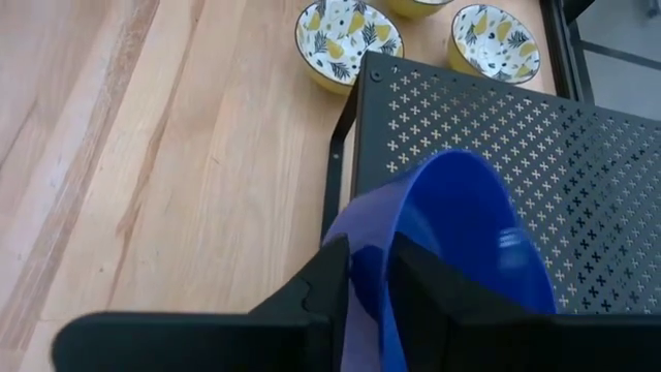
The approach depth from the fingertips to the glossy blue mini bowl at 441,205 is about 4.9 centimeters.
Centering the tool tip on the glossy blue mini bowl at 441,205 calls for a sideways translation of 4.0 centimeters right.
